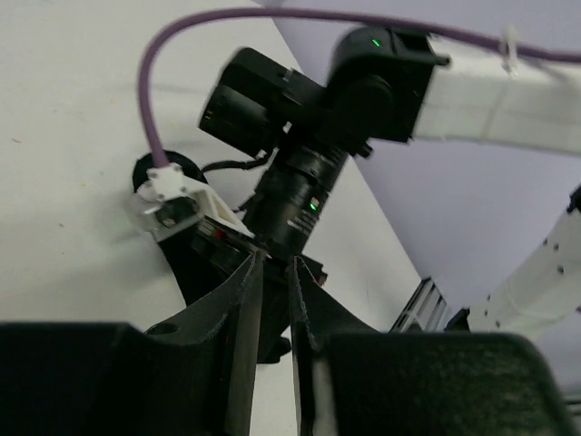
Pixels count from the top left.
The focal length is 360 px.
camera depth of pixel (233, 206): 421 millimetres
pixel (38, 58) distance to camera: 316 millimetres
pixel (516, 375) camera depth: 30 millimetres
depth to pixel (41, 66): 314 millimetres
